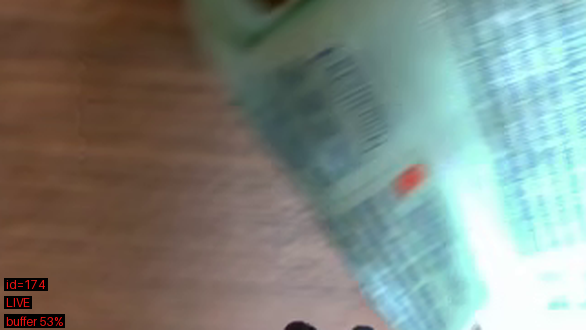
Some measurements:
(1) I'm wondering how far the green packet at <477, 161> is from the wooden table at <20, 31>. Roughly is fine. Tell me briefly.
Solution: It's about 9 centimeters.
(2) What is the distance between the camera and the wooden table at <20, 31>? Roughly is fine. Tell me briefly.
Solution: Roughly 12 centimeters from the viewpoint.
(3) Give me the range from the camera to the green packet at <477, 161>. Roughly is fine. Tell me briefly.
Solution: About 11 centimeters from the camera.
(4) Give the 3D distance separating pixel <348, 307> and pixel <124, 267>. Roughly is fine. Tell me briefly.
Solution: Straight line: 6 centimeters.
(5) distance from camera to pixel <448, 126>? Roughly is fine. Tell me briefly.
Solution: Pixel <448, 126> sits about 11 centimeters away.
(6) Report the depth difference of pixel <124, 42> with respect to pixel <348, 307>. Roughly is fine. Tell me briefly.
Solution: That's about -3 centimeters.
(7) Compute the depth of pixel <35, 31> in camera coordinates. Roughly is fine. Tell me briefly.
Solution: I'd estimate 12 centimeters.
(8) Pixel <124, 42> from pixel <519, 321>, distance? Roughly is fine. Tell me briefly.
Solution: It's about 10 centimeters.
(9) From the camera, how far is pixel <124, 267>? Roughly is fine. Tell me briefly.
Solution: Pixel <124, 267> sits about 15 centimeters away.
